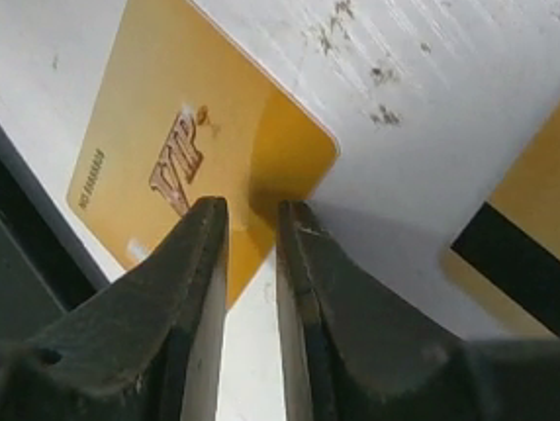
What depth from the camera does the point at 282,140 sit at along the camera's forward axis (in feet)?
0.471

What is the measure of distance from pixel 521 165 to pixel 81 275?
16.0 cm

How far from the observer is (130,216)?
191 millimetres

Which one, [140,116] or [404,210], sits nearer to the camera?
[404,210]

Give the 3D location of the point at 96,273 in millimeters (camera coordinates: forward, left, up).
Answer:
(221, 52, -17)

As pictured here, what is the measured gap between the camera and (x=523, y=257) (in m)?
0.122

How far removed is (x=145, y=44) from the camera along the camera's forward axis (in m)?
0.155

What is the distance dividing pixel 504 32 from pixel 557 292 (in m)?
0.042

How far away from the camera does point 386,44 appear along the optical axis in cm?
11.8

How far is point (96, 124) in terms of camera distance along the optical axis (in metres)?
0.181

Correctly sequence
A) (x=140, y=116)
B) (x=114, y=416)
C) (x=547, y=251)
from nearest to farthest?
(x=114, y=416) < (x=547, y=251) < (x=140, y=116)

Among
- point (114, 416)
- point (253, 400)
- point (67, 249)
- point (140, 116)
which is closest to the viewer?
point (114, 416)

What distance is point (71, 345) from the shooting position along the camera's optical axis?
0.080m

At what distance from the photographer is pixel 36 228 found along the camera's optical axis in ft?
0.786

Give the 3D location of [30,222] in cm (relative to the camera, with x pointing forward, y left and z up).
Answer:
(24.0, 7.7, -0.3)

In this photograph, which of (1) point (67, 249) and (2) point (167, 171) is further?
(1) point (67, 249)

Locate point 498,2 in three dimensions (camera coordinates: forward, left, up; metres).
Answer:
(0.103, -0.030, 0.028)

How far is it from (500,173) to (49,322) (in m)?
0.175

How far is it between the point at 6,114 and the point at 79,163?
0.030m

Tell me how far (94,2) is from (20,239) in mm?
104

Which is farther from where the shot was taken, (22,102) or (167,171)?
(22,102)

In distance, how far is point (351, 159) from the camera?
0.135 m

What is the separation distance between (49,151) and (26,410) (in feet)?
0.567
